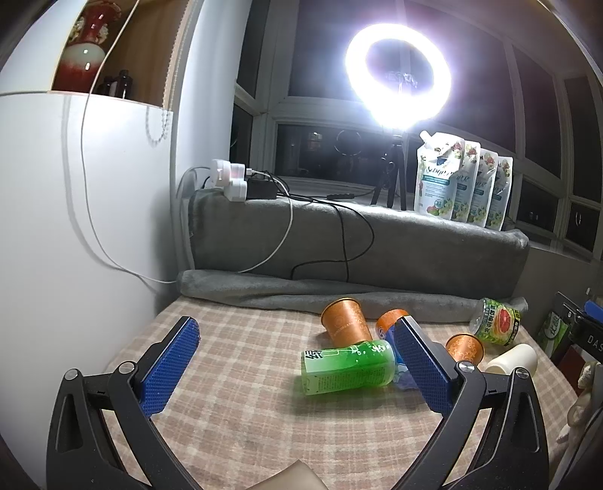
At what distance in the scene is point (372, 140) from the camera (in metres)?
1.089

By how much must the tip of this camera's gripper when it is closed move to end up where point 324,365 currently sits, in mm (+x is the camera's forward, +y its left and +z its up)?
(118, -32, -101)

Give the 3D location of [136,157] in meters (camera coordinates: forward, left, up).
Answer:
(0.321, 0.292, 0.169)

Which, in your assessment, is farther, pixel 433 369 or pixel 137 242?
pixel 137 242

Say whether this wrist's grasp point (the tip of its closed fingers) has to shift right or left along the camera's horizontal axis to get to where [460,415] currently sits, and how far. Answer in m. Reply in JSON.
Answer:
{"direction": "right", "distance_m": 0.046}

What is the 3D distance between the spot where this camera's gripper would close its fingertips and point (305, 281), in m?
0.328

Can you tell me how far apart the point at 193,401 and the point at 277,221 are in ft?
1.117

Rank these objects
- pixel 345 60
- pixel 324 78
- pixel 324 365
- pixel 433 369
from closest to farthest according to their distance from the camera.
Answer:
pixel 433 369, pixel 324 365, pixel 345 60, pixel 324 78

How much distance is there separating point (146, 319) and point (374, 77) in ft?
2.448

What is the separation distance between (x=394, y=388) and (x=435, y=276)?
0.270 metres

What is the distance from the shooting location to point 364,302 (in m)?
0.420

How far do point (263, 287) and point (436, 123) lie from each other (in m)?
1.239

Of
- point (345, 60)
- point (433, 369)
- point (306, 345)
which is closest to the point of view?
point (433, 369)

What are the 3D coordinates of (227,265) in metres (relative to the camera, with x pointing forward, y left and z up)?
(0.487, 0.151, -0.032)

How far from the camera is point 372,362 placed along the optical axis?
25.0cm

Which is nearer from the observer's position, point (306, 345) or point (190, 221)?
point (306, 345)

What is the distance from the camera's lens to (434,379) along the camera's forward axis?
64mm

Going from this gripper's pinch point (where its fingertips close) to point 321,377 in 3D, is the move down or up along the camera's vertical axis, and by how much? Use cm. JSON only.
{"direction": "down", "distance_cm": 11.3}

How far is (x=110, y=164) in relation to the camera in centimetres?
26.3

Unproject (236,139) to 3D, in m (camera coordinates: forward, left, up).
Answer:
(0.990, 0.288, 0.528)

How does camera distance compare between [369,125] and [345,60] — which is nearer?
[345,60]

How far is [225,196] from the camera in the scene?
1.459 feet

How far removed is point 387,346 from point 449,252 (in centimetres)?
27.9

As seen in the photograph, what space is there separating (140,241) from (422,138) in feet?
2.296

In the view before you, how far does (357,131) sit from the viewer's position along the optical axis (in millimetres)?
1081

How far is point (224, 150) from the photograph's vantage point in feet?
2.199

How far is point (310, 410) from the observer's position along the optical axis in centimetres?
23.6
